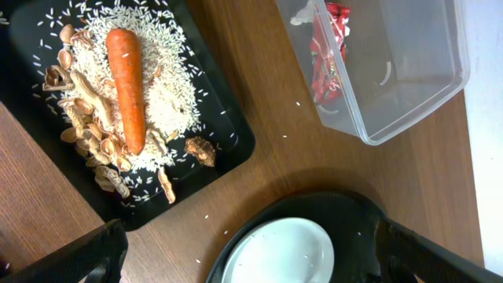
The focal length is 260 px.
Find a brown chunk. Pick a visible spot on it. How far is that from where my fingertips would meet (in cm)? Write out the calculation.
Where the fingertips would meet: pixel (249, 232), depth ≈ 9.5 cm
Brown chunk: pixel (200, 148), depth ≈ 30.7 cm
Forward = object depth - fingertip depth = 30.7 - 9.5 = 21.2 cm
Right of the fingertips ≈ -6.2 cm
Down from the fingertips ≈ -2.6 cm
Total distance = √(forward² + right² + down²) = √(21.2² + (-6.2)² + (-2.6)²) = 22.2 cm
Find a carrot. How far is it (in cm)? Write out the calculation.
Pixel: (122, 42)
Edge pixels: (121, 29), (140, 153)
Size in pixels = √((140 - 121)² + (153 - 29)²) = 125 px
True size ≈ 12.8 cm
Depth = focal length × true size / size in pixels = 260 × 12.8 / 125 = 26.6 cm
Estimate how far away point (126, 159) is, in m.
0.29
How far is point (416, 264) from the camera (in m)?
0.07
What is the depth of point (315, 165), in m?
0.39
